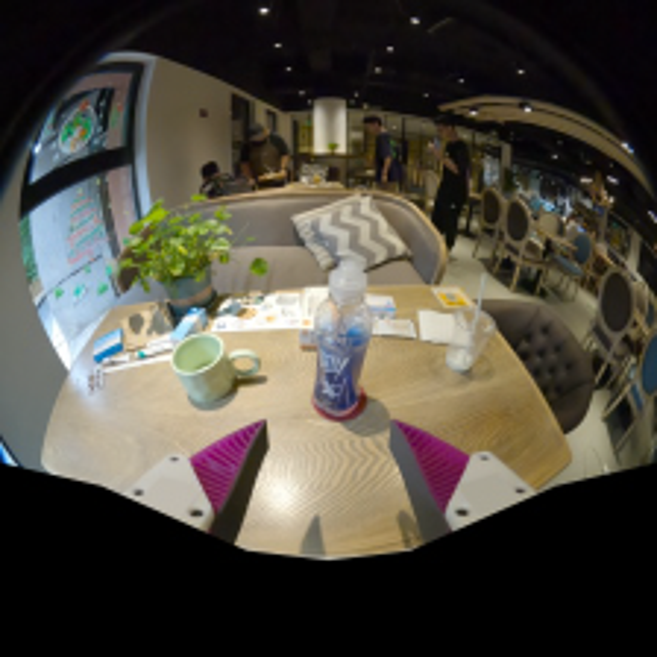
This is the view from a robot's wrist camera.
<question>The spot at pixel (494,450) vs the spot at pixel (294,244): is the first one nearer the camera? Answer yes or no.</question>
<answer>yes</answer>
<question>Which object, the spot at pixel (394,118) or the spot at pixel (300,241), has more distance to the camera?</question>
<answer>the spot at pixel (394,118)</answer>
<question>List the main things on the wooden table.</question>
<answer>There is a potted plant, a green mug, a clear bottle with a blue label, a clear cup with a straw, and some papers.</answer>
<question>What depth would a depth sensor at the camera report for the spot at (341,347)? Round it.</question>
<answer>around 0.29 m</answer>
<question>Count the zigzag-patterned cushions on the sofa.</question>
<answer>one</answer>
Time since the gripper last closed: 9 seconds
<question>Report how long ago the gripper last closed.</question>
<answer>9 seconds</answer>
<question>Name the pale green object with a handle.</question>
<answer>a mug</answer>
